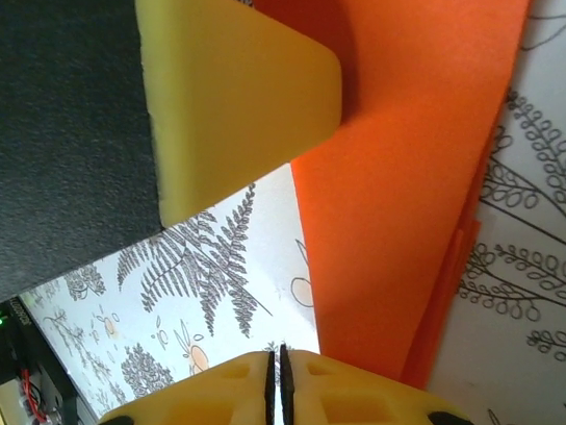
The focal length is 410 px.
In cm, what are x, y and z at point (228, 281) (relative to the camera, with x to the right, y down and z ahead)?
(-1.7, 2.1, 12.4)

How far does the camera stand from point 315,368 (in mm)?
80

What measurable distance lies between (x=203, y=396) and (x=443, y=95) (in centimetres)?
6.5

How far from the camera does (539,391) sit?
7.0cm

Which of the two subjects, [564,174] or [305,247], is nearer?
[564,174]

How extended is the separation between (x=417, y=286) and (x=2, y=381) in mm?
372

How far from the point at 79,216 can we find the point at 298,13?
0.057 m

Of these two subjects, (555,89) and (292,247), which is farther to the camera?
(292,247)

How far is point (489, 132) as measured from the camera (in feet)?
0.212

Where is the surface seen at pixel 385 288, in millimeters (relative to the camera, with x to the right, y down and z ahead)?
(21, 15, 83)

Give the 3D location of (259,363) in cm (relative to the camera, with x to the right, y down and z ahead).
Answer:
(-0.5, 3.0, 8.1)

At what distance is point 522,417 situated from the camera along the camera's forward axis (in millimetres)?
73

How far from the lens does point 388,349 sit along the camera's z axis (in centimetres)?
8.6

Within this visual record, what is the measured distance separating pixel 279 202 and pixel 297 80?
4.1 cm

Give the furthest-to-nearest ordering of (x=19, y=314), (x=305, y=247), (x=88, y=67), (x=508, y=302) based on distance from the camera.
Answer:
(x=19, y=314) > (x=305, y=247) > (x=508, y=302) > (x=88, y=67)

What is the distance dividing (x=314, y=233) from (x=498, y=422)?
0.166 feet

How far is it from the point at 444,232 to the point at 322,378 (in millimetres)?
35

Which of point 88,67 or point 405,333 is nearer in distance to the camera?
point 88,67

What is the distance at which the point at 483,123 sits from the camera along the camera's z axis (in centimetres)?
6.4

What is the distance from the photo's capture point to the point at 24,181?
0.052m

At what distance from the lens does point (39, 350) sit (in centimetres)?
30.5

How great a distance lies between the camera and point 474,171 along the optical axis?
2.66 inches

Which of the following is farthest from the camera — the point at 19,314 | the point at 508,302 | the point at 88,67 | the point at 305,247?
the point at 19,314
